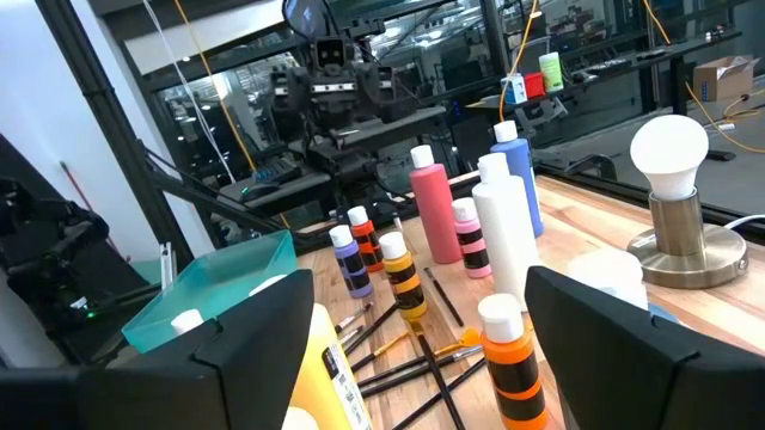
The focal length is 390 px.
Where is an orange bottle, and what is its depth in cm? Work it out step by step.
Position in the image: (506, 336)
Edges: (488, 367), (535, 357)
Size in pixels = sqrt((535 - 488)^2 + (367 - 357)^2) = 48 px
Physical size ≈ 3.1 cm
Distance = focal length * physical size / size in pixels = 390 * 3.1 / 48 = 25.2 cm
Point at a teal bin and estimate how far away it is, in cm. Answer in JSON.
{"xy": [213, 284], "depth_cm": 72.5}
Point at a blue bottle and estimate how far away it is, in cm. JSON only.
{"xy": [519, 149], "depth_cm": 50.6}
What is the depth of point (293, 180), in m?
1.199
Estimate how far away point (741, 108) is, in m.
3.170
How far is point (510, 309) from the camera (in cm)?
24.8
